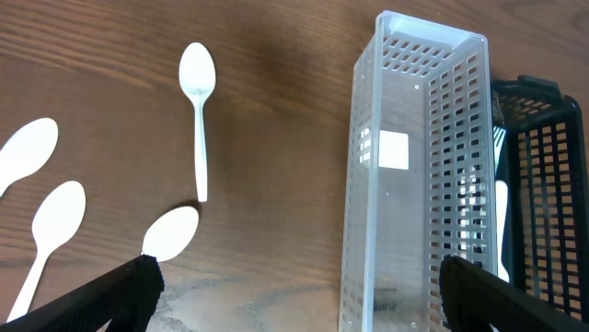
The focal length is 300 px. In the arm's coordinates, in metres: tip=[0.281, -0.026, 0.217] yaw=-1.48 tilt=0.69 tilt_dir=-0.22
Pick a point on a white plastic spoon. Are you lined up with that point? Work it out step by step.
White plastic spoon: at (29, 147)
Going straight down, the gripper lands at: (242, 239)
Gap right in the picture ≈ -0.204 m
Gap up in the picture ≈ 0.085 m
Picture right, in the arm's axes = (cos(yaw), sin(yaw)) = (cos(-1.48), sin(-1.48)) = (0.091, -0.996)
Picture up, in the arm's axes = (-sin(yaw), cos(yaw)) = (0.996, 0.091)
Move = gap right · picture right + gap up · picture up = -0.204 · (0.091, -0.996) + 0.085 · (0.996, 0.091) = (0.066, 0.211) m
New position = tip + move = (0.281, -0.026) + (0.066, 0.211) = (0.347, 0.185) m
Length of the move = √(0.066² + 0.211²) = 0.221 m
Lined up (within 0.02 m)? 0.221 ≥ 0.02, so no
